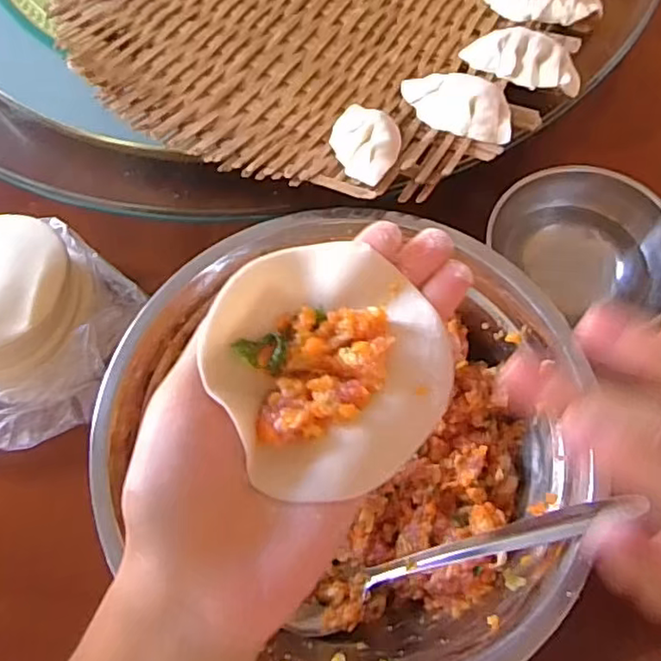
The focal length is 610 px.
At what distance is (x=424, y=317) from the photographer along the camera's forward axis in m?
0.206

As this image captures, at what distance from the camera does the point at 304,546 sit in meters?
0.184

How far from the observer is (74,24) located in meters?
0.410

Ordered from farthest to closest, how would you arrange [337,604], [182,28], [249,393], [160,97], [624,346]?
1. [182,28]
2. [160,97]
3. [337,604]
4. [249,393]
5. [624,346]

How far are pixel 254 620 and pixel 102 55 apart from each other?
36.6cm

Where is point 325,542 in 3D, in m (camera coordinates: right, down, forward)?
(-0.001, 0.065, 0.187)

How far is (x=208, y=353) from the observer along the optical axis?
0.194 m

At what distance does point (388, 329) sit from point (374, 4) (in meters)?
0.327

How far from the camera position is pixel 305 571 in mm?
184

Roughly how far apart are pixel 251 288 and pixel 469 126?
0.217 m

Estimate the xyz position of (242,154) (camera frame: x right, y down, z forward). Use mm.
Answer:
(-50, -101, 349)

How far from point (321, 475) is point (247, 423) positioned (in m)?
0.028

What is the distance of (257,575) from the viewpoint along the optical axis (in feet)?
0.576

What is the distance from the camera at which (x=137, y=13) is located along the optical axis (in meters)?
0.422

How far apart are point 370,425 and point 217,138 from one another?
0.232 metres

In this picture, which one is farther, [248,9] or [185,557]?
[248,9]

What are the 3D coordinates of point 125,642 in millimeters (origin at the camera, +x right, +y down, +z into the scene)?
(-63, 96, 186)

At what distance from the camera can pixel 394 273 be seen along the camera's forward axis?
0.213 meters

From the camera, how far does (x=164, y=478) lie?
178mm

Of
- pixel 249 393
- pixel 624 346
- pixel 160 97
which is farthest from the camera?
pixel 160 97

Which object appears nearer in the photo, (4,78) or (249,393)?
(249,393)

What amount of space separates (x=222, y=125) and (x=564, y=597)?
31.0 cm

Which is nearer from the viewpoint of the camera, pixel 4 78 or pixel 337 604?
pixel 337 604
